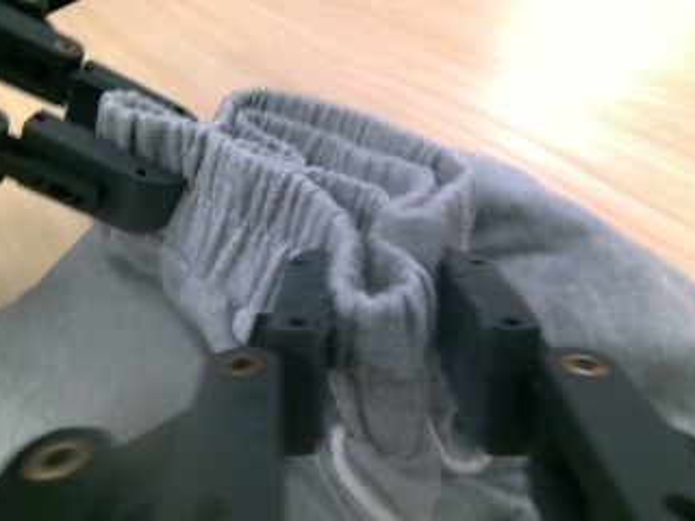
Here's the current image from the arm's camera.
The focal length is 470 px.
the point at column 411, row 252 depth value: 100 mm
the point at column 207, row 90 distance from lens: 285 mm
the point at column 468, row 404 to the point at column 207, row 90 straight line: 263 mm
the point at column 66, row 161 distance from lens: 109 mm
